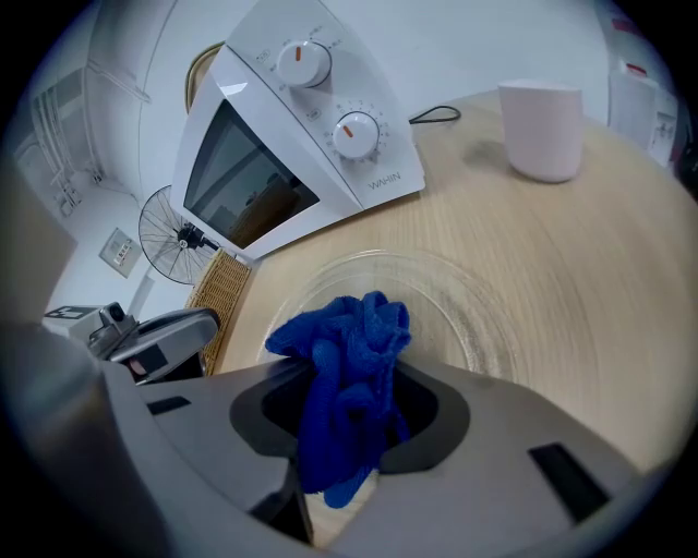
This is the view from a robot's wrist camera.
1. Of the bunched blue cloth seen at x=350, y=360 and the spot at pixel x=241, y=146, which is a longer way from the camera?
spot at pixel x=241, y=146
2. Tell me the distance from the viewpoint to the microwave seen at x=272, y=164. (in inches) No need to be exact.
7
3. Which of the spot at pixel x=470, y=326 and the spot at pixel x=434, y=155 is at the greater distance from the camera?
spot at pixel x=434, y=155
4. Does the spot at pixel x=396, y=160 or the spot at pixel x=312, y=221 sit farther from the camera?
spot at pixel x=312, y=221
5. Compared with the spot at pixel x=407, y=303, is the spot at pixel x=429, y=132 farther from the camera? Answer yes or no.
Yes.
